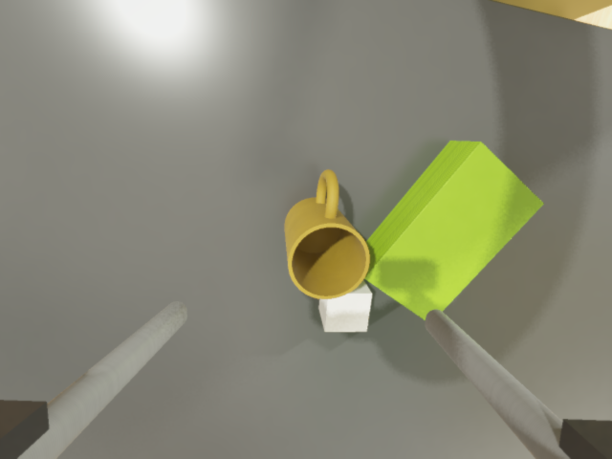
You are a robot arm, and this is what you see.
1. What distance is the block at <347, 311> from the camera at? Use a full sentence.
Relative to the camera, the block at <347, 311> sits at a depth of 32.6cm.
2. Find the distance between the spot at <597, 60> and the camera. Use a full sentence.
The distance between the lens and the spot at <597, 60> is 31.8cm.
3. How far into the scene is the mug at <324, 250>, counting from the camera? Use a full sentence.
Seen from the camera, the mug at <324, 250> lies at a depth of 34.9cm.
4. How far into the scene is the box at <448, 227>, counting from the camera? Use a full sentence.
By my estimate, the box at <448, 227> is 30.1cm from the camera.
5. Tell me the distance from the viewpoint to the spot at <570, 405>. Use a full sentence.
Looking through the camera, the spot at <570, 405> is about 47.4cm away.
